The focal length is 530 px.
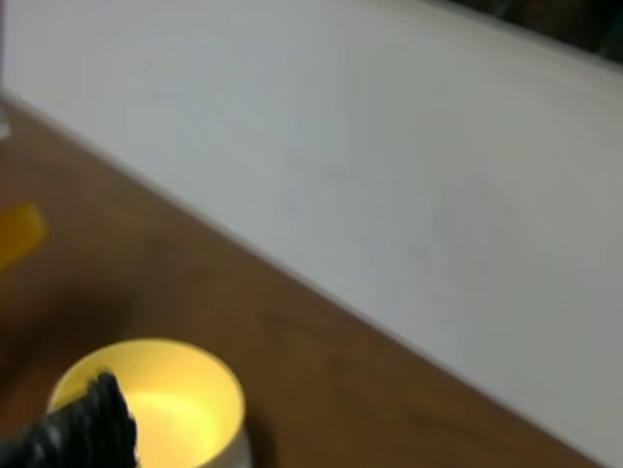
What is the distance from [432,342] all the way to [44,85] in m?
0.759

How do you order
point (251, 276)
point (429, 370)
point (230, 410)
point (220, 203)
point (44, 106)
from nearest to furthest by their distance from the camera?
point (230, 410) < point (429, 370) < point (251, 276) < point (220, 203) < point (44, 106)

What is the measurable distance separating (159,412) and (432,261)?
12.93 inches

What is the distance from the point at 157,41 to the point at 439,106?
42.4cm

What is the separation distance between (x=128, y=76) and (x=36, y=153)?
0.184 meters

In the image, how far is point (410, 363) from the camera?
59.4 centimetres

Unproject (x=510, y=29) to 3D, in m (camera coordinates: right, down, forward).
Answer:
(0.193, -0.199, 0.488)

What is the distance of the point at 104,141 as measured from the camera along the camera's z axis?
34.33 inches

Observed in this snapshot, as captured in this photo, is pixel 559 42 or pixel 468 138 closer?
pixel 559 42

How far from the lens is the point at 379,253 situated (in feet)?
2.057

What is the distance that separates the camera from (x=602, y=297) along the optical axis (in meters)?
0.488

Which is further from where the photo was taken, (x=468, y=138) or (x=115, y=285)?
(x=115, y=285)

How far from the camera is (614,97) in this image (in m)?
0.446

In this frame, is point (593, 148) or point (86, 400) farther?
point (593, 148)

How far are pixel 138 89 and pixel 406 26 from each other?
17.02 inches

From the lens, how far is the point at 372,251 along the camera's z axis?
0.631 m

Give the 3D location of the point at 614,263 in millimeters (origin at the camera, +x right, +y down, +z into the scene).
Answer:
(293, 28, 475)

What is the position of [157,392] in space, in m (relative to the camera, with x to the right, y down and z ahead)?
(-0.111, 0.117, 0.403)

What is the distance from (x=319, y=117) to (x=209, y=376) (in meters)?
0.348

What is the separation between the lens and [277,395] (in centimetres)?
50.7

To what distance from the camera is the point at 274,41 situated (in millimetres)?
643

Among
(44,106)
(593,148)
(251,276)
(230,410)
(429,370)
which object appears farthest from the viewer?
(44,106)

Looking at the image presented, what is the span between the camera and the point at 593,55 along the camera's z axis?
453 millimetres
